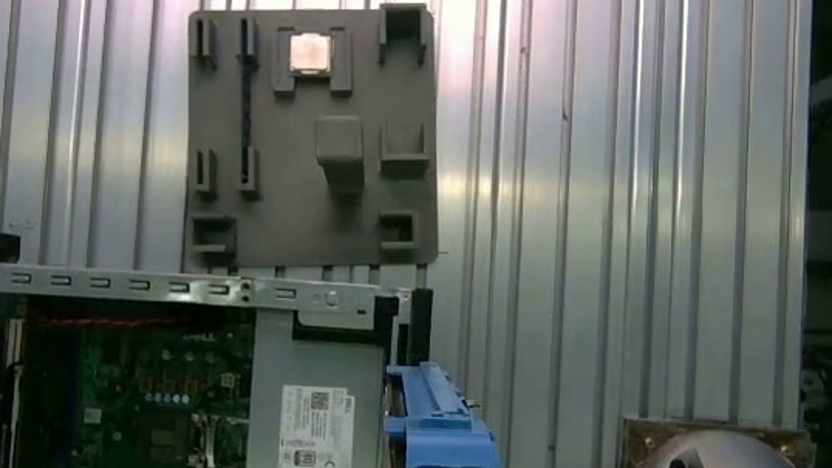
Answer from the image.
The true width of the small silver chip at pixel (308, 48) is 33 millimeters.
